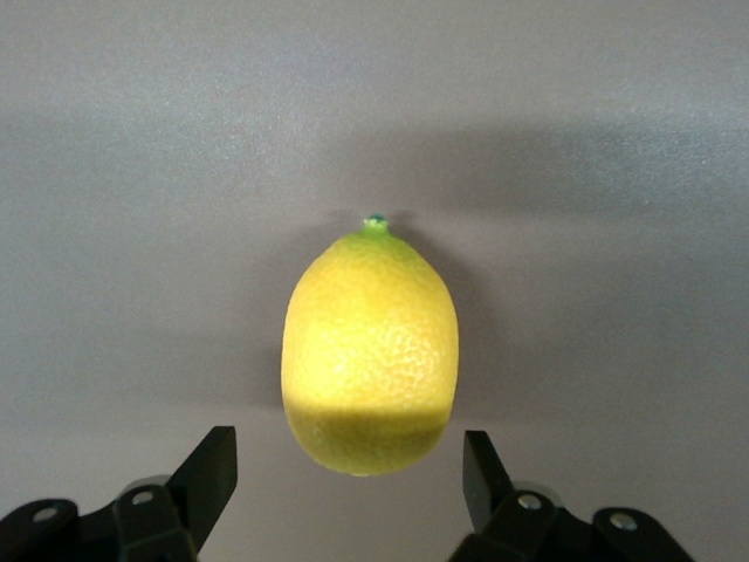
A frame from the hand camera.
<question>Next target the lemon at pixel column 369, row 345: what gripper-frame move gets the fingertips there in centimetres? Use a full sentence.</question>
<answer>The displacement from the fingertips to the lemon at pixel column 369, row 345 in the end-effector frame is 0.8 cm to the right, 4.6 cm up and 2.3 cm back.</answer>
